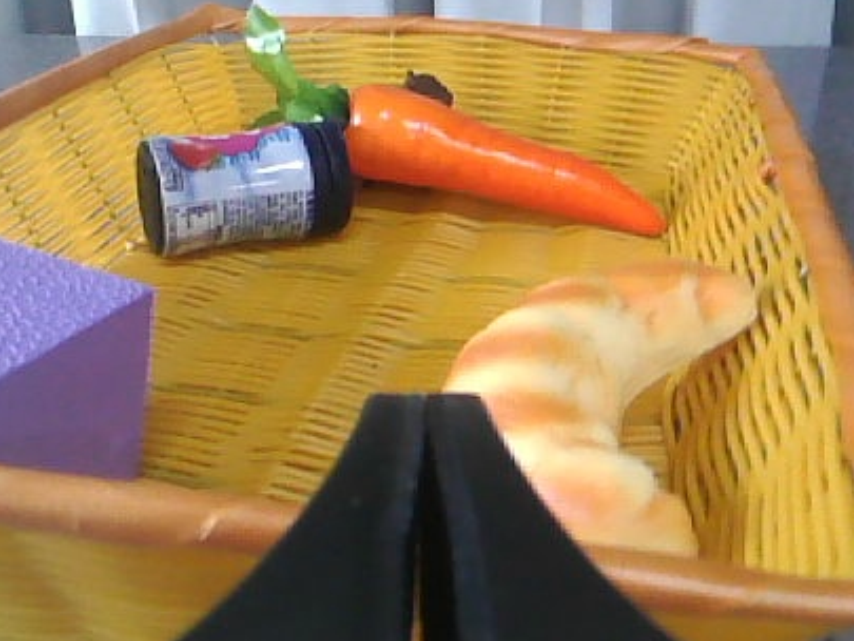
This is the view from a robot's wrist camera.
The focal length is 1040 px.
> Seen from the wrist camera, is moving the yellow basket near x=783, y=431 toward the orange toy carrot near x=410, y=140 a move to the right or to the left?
left
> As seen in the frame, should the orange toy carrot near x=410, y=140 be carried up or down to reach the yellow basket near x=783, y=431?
down
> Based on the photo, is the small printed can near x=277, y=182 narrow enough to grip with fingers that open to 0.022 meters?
nope
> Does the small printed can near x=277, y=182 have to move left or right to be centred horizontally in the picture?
right
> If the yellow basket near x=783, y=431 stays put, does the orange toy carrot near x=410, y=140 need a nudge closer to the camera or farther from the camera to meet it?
closer
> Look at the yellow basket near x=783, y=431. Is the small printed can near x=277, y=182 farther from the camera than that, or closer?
farther
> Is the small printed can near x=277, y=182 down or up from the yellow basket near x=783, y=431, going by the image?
up
